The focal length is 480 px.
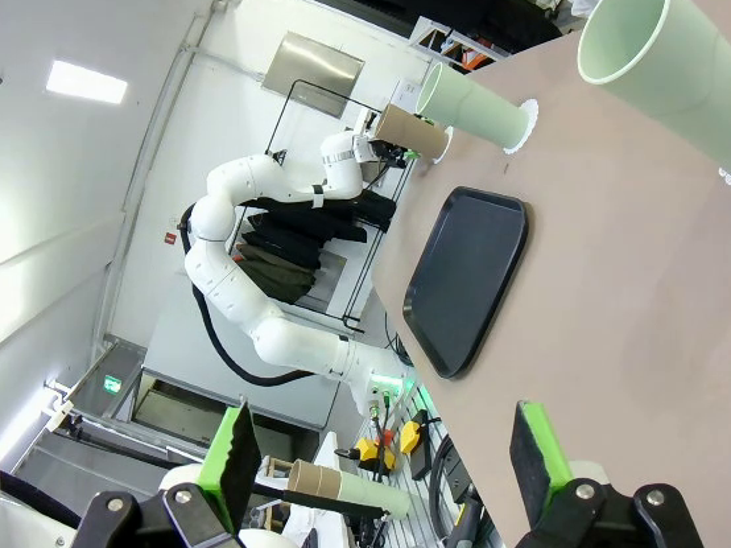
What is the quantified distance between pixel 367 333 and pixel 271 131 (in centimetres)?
210.5

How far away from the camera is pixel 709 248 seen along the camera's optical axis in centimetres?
29.3

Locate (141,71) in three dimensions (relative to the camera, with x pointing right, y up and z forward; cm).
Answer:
(-174.5, 157.1, 321.9)

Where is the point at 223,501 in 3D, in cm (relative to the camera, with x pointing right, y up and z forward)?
(-3.4, -5.3, 10.1)

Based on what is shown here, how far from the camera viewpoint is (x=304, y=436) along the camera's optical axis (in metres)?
5.100

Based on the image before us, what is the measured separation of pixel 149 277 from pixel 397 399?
13.527 feet

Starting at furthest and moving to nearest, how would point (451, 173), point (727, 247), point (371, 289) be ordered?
point (371, 289) > point (451, 173) > point (727, 247)

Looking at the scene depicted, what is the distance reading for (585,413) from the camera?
14.57 inches

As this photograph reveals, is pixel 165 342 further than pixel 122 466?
Yes

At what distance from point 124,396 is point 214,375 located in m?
0.960

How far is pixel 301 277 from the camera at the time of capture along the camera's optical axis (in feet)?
13.973

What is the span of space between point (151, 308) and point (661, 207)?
4.925 metres

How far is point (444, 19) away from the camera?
2.304 meters

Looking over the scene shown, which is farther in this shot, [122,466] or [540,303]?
[122,466]

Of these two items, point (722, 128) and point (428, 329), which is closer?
point (722, 128)

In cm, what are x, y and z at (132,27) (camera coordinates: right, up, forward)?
(-161.3, 170.2, 272.4)

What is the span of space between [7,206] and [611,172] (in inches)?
108.98

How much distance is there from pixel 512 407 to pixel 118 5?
3169mm

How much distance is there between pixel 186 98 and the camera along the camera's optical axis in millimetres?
4196

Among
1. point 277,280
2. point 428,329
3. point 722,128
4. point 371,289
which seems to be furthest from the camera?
point 371,289

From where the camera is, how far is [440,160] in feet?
3.427

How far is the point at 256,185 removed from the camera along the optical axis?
114.8cm

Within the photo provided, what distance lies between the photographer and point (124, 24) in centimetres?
260.6
